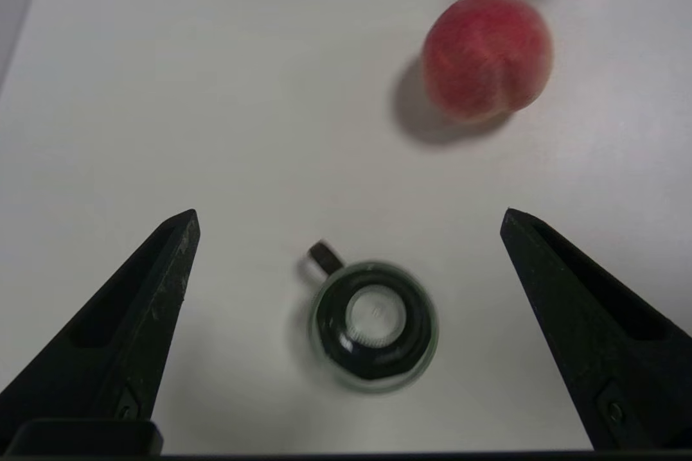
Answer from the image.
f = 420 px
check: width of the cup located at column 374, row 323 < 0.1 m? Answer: yes
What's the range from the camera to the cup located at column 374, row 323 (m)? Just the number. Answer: 0.242
